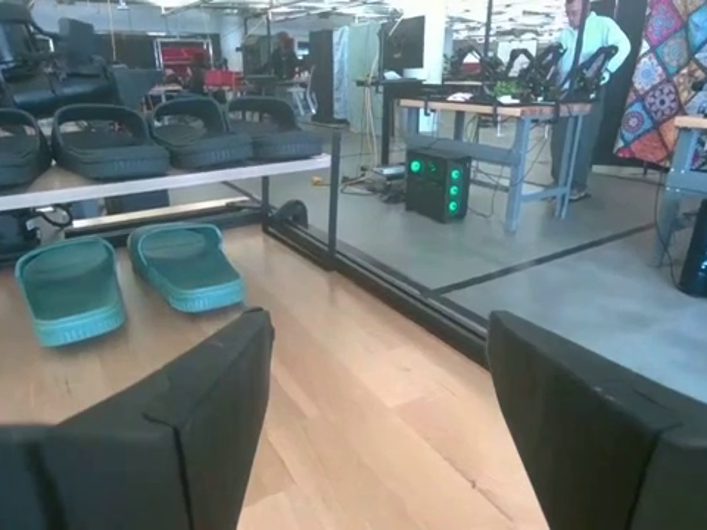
The distance from the camera to the shelf at (202,178) is 0.49m.
The depth at pixel (701,395) is 1.71m.
The depth at pixel (561,147) is 3.49m.
The distance between the lens and pixel (497,127) is 3.37m.
From where the picture was taken, pixel (452,248) is about 3.02m away.
Between pixel (351,502) and pixel (685,412), the one more in the foreground is pixel (685,412).
